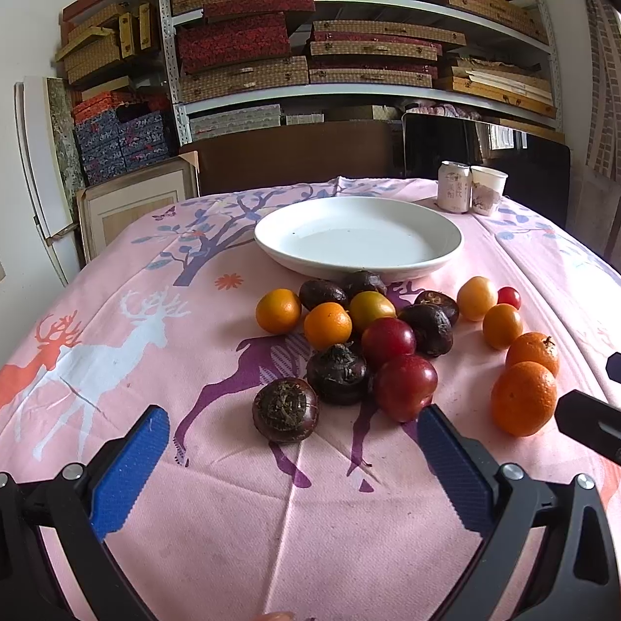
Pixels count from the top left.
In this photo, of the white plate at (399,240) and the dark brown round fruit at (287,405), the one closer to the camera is the dark brown round fruit.
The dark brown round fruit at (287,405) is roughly 3.9 cm across.
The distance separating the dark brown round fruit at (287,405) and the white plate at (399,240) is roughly 29.0 cm.
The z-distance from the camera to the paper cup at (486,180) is 40.8 cm.
